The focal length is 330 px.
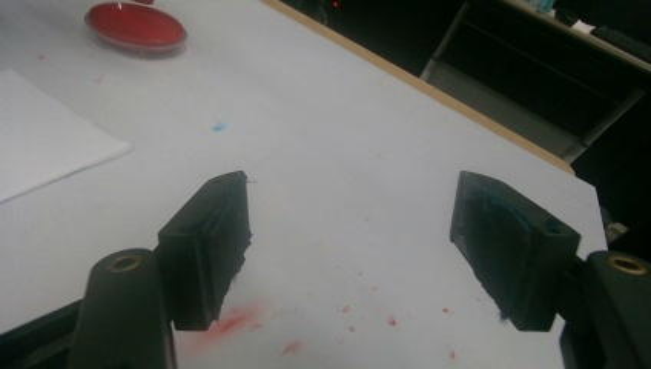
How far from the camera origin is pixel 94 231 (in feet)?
0.541

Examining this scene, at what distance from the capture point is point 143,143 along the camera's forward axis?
0.710 feet

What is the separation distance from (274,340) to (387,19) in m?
1.784

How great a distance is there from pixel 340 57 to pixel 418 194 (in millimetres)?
236

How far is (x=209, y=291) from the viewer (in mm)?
71

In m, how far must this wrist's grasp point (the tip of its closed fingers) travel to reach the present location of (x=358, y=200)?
0.133

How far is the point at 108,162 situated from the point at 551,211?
37.6 cm

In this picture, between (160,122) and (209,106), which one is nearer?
(160,122)

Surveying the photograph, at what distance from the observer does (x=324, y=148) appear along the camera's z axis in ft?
0.908

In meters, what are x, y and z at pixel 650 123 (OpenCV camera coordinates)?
(1.319, -0.244, 1.346)

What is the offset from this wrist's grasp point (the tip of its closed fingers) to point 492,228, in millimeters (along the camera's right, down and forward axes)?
(31, 4, -32)

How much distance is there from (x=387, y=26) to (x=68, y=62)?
166.8 centimetres

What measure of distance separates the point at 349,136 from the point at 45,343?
10.43 inches

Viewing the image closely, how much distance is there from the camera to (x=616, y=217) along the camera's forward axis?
1572 mm

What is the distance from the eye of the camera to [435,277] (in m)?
0.215

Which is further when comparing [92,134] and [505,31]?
[505,31]

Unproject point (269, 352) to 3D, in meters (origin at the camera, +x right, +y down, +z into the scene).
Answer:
(-0.025, 0.077, 0.151)

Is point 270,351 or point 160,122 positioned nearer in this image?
point 270,351

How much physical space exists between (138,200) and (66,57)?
157 millimetres

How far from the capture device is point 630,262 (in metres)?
0.062

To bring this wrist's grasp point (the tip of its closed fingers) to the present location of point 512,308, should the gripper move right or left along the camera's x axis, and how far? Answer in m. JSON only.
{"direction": "right", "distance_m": 0.033}

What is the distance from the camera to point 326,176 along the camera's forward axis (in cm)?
25.2

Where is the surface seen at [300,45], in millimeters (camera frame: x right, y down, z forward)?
(-30, -171, 411)

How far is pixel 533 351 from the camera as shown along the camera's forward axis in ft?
0.653

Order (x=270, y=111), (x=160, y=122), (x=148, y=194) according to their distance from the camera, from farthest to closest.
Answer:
(x=270, y=111) > (x=160, y=122) > (x=148, y=194)

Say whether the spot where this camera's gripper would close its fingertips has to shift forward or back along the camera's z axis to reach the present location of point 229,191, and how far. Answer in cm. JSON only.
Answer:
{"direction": "back", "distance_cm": 2.9}

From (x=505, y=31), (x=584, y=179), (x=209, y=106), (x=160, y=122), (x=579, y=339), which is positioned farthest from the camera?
(x=584, y=179)
